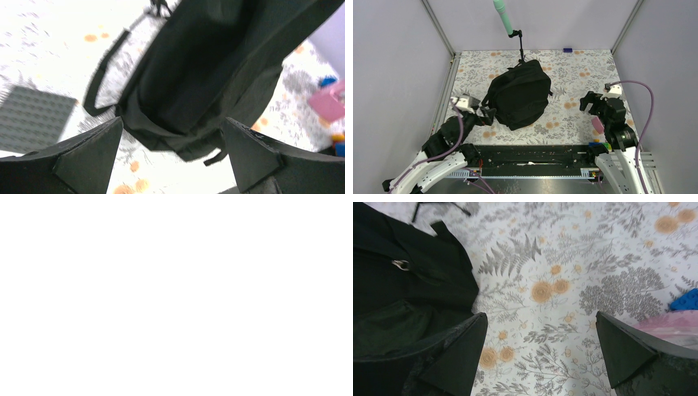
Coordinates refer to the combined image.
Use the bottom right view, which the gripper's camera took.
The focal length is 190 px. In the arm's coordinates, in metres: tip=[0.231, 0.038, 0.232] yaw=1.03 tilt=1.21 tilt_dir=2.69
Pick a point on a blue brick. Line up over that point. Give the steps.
Blue brick: at (695, 300)
Going straight down, the gripper lands at: (571, 339)
Error right in the image: about 0.205 m
Error up in the image: about 0.054 m
Image right, in the arm's axes = (cos(yaw), sin(yaw)) = (cos(1.03), sin(1.03)) = (0.515, 0.857)
Image up, in the arm's axes = (-sin(yaw), cos(yaw)) = (-0.857, 0.515)
Move = error right * image right + error up * image up = 0.205 * (0.515, 0.857) + 0.054 * (-0.857, 0.515) = (0.059, 0.203) m
New position = tip + move = (0.231, 0.038) + (0.059, 0.203) = (0.290, 0.241) m
Distance to move = sqrt(0.059^2 + 0.203^2) = 0.211 m
Already lined up (within 0.02 m)? 0.211 >= 0.02, so no
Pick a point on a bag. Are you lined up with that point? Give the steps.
Bag: at (401, 285)
Going straight down, the gripper lands at: (571, 339)
Error right in the image: about -0.243 m
Error up in the image: about 0.074 m
Image right, in the arm's axes = (cos(yaw), sin(yaw)) = (cos(1.03), sin(1.03)) = (0.515, 0.857)
Image up, in the arm's axes = (-sin(yaw), cos(yaw)) = (-0.857, 0.515)
Move = error right * image right + error up * image up = -0.243 * (0.515, 0.857) + 0.074 * (-0.857, 0.515) = (-0.189, -0.170) m
New position = tip + move = (0.231, 0.038) + (-0.189, -0.170) = (0.042, -0.132) m
Distance to move = sqrt((-0.189)^2 + (-0.170)^2) = 0.254 m
Lined up (within 0.02 m)? 0.254 >= 0.02, so no
